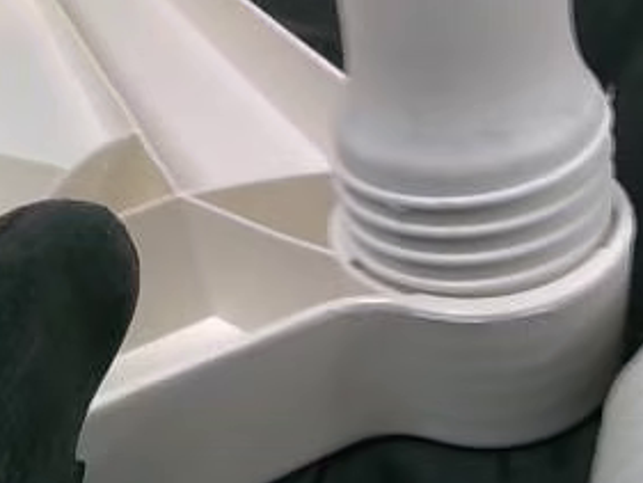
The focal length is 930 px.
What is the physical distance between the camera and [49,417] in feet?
0.265

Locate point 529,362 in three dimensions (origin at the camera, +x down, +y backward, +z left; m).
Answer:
(0.018, -0.143, -0.031)

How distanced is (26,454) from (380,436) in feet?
0.307

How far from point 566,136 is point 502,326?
0.096 ft

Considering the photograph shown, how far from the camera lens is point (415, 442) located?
161mm

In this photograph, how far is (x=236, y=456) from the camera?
0.151 m

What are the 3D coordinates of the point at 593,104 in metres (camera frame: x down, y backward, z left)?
(-0.020, -0.135, -0.040)

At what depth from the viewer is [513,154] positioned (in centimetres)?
12.9

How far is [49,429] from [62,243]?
0.052 ft

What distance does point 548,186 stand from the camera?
5.16 inches

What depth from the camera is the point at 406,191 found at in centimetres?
13.4

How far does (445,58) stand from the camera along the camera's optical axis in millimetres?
122

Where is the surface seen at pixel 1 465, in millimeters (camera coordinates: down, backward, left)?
(17, -73, 24)

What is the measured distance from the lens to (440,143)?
12.9 cm

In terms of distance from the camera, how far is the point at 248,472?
6.07 inches
